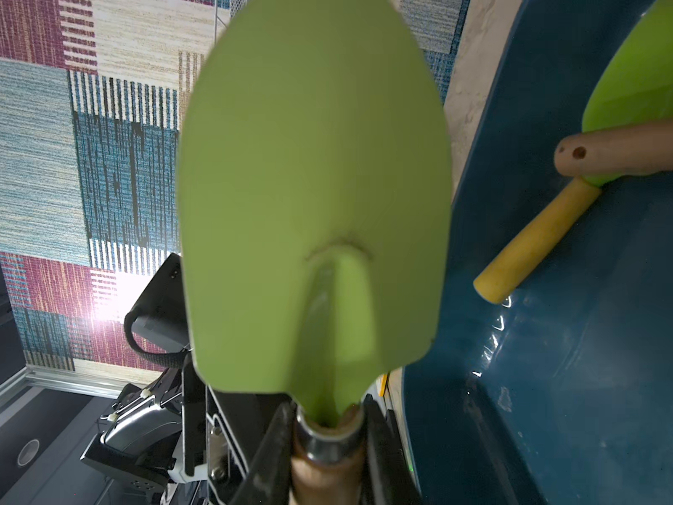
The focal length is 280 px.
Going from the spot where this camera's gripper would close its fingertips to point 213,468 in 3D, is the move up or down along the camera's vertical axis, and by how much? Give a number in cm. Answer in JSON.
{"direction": "down", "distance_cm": 6.3}

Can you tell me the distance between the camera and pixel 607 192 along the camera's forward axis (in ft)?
0.621

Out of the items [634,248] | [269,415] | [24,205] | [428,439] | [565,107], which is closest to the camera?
[269,415]

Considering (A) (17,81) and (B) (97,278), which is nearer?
(A) (17,81)

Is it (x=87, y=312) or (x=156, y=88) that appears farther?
(x=87, y=312)

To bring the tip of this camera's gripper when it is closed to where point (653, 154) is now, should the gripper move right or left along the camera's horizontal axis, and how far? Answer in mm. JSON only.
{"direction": "right", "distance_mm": 153}

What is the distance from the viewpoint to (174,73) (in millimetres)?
538

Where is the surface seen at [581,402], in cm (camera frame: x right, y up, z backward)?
(15.5, -8.9, -18.7)

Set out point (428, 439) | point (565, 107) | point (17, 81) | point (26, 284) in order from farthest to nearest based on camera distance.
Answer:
point (26, 284) → point (17, 81) → point (428, 439) → point (565, 107)

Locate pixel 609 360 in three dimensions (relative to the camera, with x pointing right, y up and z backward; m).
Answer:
(0.161, -0.059, -0.175)

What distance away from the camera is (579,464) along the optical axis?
0.600ft

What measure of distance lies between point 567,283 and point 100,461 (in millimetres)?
527

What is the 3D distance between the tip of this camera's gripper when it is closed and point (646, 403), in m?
0.176

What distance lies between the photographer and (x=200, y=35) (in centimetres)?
52.0

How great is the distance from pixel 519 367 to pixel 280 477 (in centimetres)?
24.5

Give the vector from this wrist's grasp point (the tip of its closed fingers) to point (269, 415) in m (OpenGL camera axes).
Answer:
(-0.030, -0.024, -0.042)

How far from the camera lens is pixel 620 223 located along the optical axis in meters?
0.179

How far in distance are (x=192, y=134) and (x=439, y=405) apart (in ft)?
1.012

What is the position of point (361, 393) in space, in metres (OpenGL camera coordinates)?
(0.006, -0.035, -0.076)

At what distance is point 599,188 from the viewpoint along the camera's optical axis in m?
0.192

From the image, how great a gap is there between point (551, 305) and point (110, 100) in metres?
0.770

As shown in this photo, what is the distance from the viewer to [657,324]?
0.507 ft

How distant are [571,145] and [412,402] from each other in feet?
0.774

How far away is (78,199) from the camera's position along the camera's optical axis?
0.608 metres

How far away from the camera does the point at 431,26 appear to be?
0.527 metres

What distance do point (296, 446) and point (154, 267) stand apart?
28.88 inches

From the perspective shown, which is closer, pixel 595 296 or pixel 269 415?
pixel 269 415
